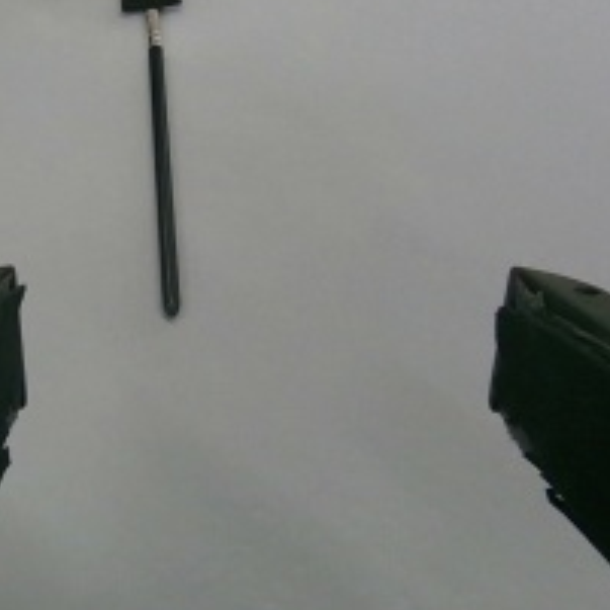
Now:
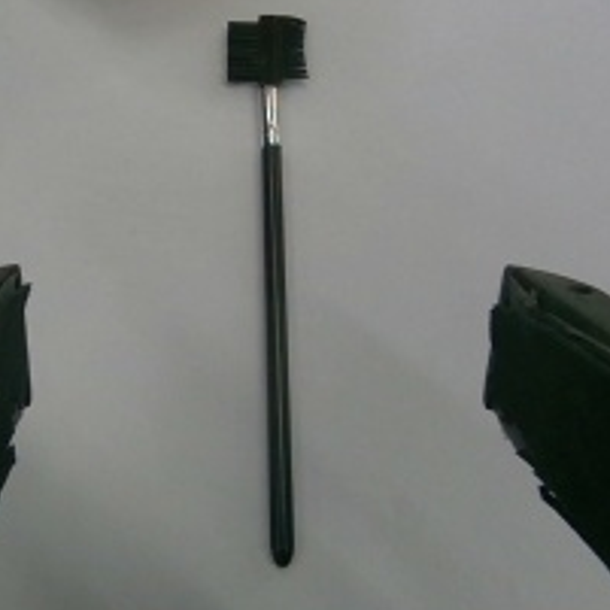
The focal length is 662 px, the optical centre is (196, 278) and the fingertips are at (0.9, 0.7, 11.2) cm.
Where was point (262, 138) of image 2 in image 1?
[148, 46]
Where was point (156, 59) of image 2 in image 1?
[66, 4]
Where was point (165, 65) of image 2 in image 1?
[72, 10]
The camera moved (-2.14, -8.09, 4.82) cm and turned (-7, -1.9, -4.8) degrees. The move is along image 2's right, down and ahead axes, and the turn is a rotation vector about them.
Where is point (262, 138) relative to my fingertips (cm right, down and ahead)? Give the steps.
Same point in image 1: (148, 46)
Lens distortion: small
Corrected for the turn = (148, 46) rotated by (7, 1.9, 4.8) degrees = (192, -51)
Disparity in y = -51 - 138 = -189 px
Pixels from centre = -51 - 278 = -329 px
Depth = (focal length × move down - pixels from centre × move ahead) / disparity = (662 × (-8.09) - (-329) × 4.82) / (-189) = (-5355.58 - (-1585.78)) / (-189) = -3769.8 / (-189) = 19.9 cm
Right of the camera = (x - centre x) × depth / focal length = (262 - 196) × 19.9 / 662 = 2.0 cm
Down from the camera = (y - centre y) × depth / focal length = (138 - 278) × 19.9 / 662 = -4.2 cm
From the fingertips = (right, down, depth) - fingertips = (2.0, -4.2, 19.9) - (0.9, 0.7, 11.2) = (1.1, -4.9, 8.7) cm
Between the fingers? no
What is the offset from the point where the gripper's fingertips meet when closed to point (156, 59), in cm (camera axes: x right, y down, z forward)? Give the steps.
Same point in image 1: (66, 4)
Lens distortion: small
Corrected for the turn = (66, 4) rotated by (7, 1.9, 4.8) degrees = (109, -104)
Disparity in y = -104 - 59 = -163 px
Pixels from centre = -104 - 278 = -382 px
Depth = (focal length × move down - pixels from centre × move ahead) / disparity = (662 × (-8.09) - (-382) × 4.82) / (-163) = (-5355.58 - (-1841.24)) / (-163) = -3514.34 / (-163) = 21.6 cm
Right of the camera = (x - centre x) × depth / focal length = (156 - 196) × 21.6 / 662 = -1.3 cm
Down from the camera = (y - centre y) × depth / focal length = (59 - 278) × 21.6 / 662 = -7.1 cm
From the fingertips = (right, down, depth) - fingertips = (-1.3, -7.1, 21.6) - (0.9, 0.7, 11.2) = (-2.2, -7.8, 10.4) cm
Between the fingers? no
